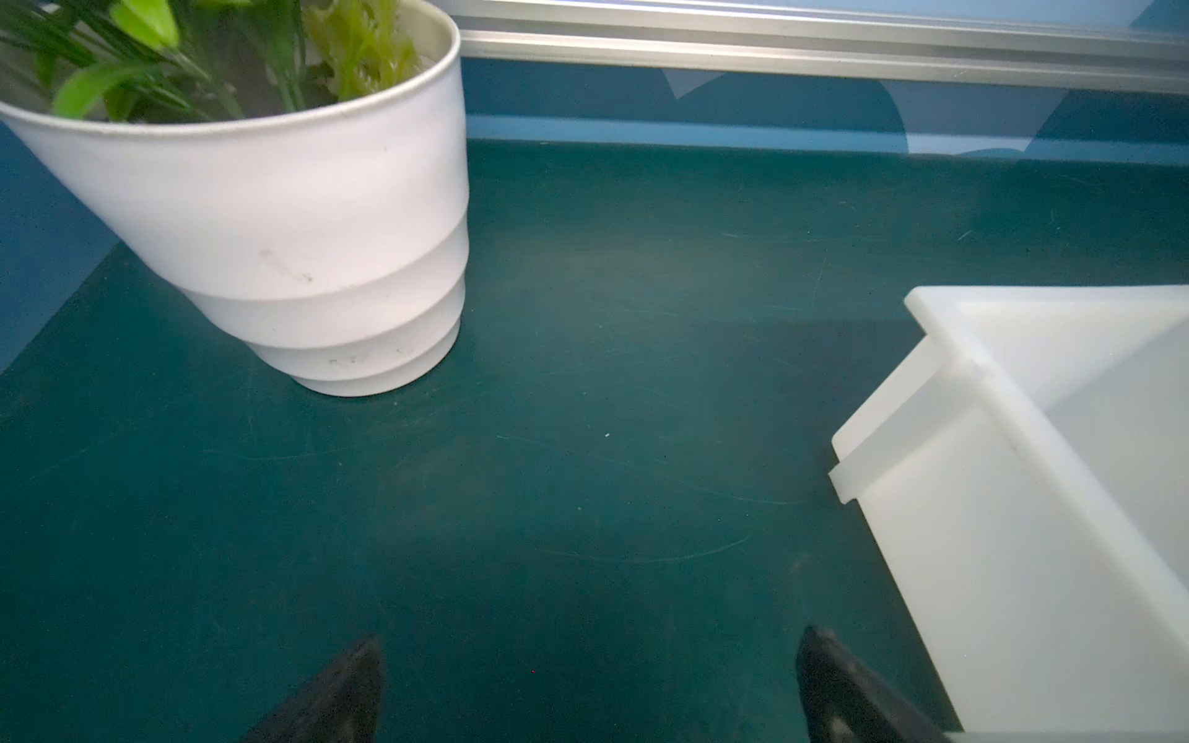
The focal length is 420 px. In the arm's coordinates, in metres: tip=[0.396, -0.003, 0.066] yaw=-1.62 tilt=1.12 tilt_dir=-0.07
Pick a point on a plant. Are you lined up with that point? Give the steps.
Plant: pixel (308, 245)
Going straight down, the gripper lands at: (576, 672)
Error right in the image ≈ -0.084 m
Error up in the image ≈ 0.092 m
Image right, in the arm's axes = (cos(yaw), sin(yaw)) = (cos(-1.62), sin(-1.62)) = (-0.049, -0.999)
Image up, in the arm's axes = (-sin(yaw), cos(yaw)) = (0.999, -0.049)
Move = error right * image right + error up * image up = -0.084 * (-0.049, -0.999) + 0.092 * (0.999, -0.049) = (0.096, 0.079) m
Target = tip + move = (0.396, -0.003) + (0.096, 0.079) = (0.492, 0.076) m
Distance to move = sqrt(0.096^2 + 0.079^2) = 0.124 m
Lined up (within 0.02 m)? 0.124 >= 0.02, so no
